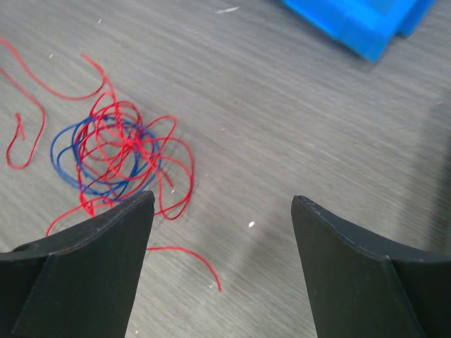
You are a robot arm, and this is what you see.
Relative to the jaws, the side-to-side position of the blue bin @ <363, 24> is 4 inches to the right.
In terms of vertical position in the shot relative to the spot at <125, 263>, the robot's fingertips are further up.
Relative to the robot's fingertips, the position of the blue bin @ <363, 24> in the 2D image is higher.
